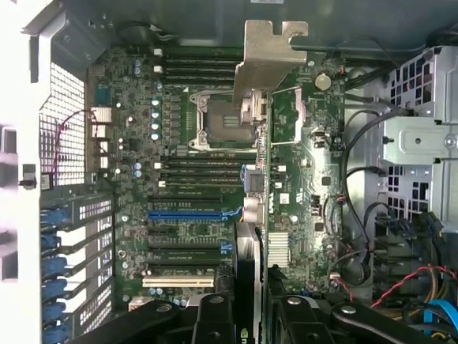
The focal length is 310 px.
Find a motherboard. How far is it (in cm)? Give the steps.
Pixel: (182, 153)
Endpoints: (106, 177), (339, 177)
Size in pixels = 339 - 106 = 233 px
Actual size: about 28.8 cm
Distance = focal length * actual size / size in pixels = 310 * 28.8 / 233 = 38.3 cm
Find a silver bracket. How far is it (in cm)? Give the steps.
Pixel: (415, 140)
Endpoints: (423, 164), (425, 118)
Size in pixels = sqrt((425 - 423)^2 + (164 - 118)^2) = 46 px
Actual size: about 4.6 cm
Distance = focal length * actual size / size in pixels = 310 * 4.6 / 46 = 31.0 cm
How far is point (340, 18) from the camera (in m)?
0.306
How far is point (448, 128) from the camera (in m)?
0.312
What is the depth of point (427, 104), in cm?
32.2
